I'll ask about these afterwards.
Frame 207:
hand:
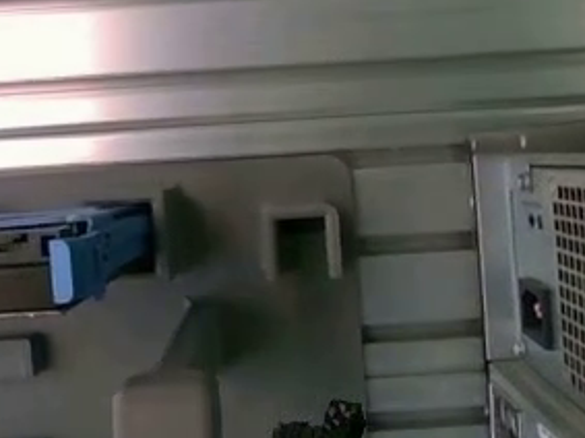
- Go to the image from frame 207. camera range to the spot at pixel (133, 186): 36.3 centimeters
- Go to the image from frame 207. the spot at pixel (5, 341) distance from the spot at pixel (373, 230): 16.9 centimeters
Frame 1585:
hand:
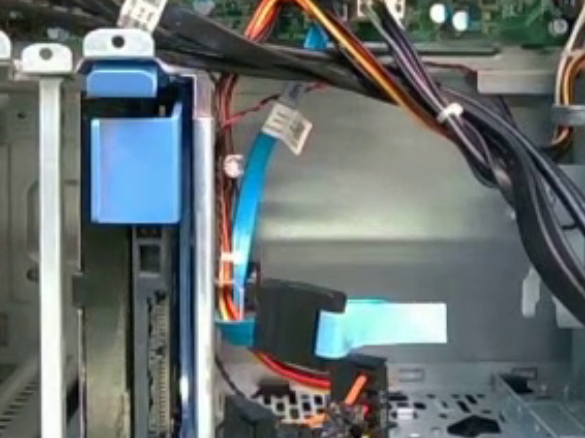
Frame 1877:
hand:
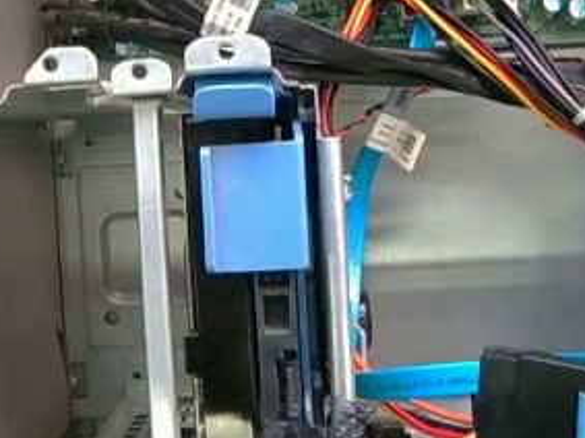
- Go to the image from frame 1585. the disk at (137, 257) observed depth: 20.8 centimeters
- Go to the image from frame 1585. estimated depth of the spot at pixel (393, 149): 36.3 centimeters
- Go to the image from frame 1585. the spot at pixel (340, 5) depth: 32.7 centimeters
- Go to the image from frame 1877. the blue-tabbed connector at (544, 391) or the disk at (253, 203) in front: the blue-tabbed connector
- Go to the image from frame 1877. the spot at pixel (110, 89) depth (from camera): 16.7 centimeters
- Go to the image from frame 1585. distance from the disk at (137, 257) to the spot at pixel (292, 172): 16.1 centimeters
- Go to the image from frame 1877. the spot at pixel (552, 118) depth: 25.4 centimeters
